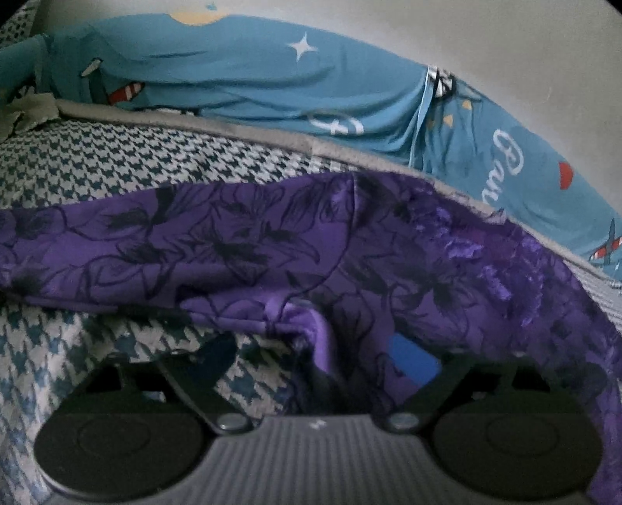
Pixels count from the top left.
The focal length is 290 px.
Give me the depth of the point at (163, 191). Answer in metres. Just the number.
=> 0.211
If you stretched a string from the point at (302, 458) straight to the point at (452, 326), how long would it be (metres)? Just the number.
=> 0.185
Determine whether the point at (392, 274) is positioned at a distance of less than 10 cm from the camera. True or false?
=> False.
